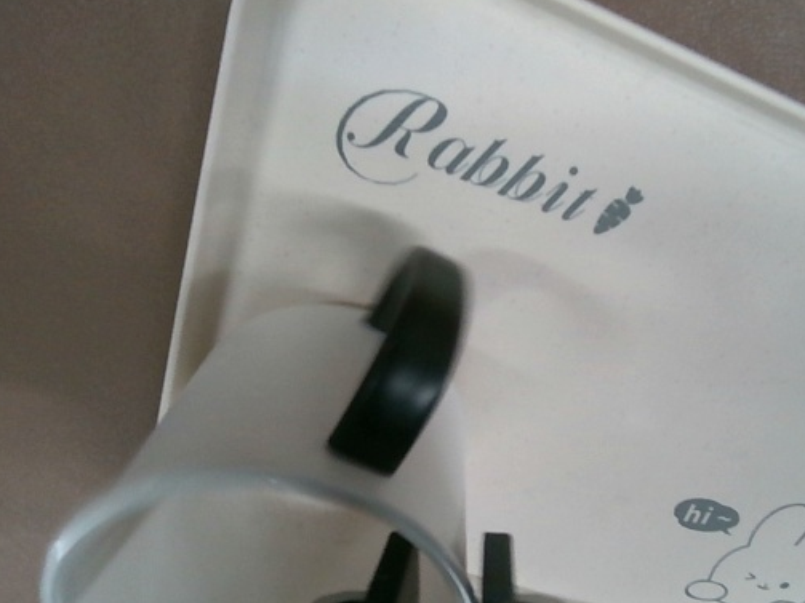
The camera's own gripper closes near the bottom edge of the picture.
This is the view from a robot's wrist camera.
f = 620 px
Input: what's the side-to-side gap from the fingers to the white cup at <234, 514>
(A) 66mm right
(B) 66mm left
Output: (B) 66mm left
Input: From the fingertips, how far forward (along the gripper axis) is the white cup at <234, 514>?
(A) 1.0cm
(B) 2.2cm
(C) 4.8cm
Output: (B) 2.2cm
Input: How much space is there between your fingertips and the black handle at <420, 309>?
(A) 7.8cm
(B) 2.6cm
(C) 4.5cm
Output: (A) 7.8cm
